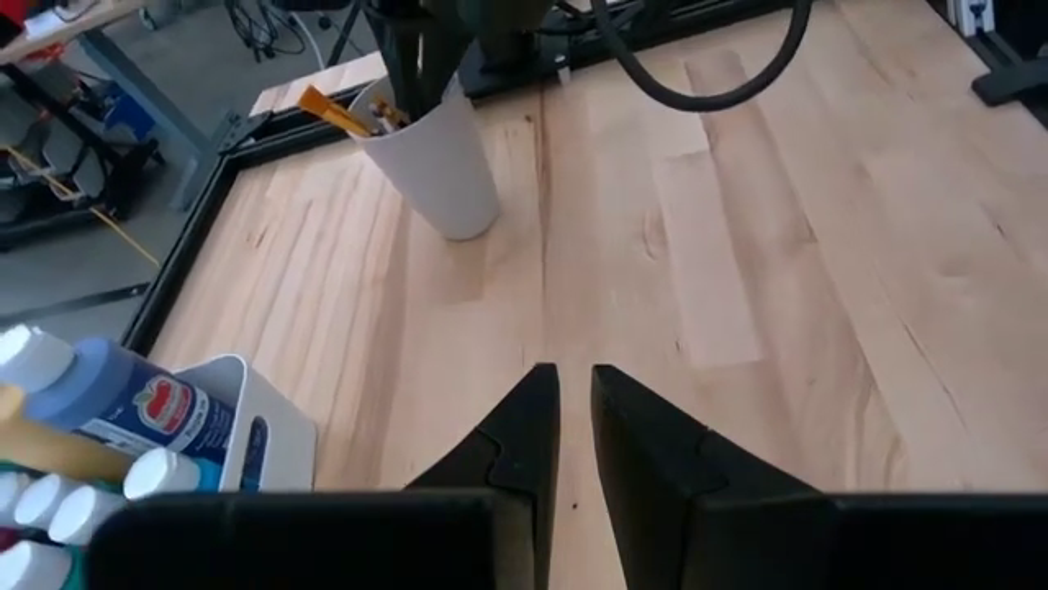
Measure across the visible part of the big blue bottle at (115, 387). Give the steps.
Physical span ≈ 4.8 cm
Edge pixels: (98, 439), (128, 351)
Span in pixels = √((128 − 98)² + (439 − 351)²) = 93 px
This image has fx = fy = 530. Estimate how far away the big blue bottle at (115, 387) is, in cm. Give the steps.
Distance from the camera = focal length × physical span / span in pixels = 530 × 4.8 / 93 = 27.4 cm
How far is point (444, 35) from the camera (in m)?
0.309
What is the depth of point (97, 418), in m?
0.272
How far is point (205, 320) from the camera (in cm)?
49.5
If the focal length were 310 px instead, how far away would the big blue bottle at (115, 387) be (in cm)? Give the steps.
Distance from the camera = focal length × physical span / span in pixels = 310 × 4.8 / 93 = 16.0 cm
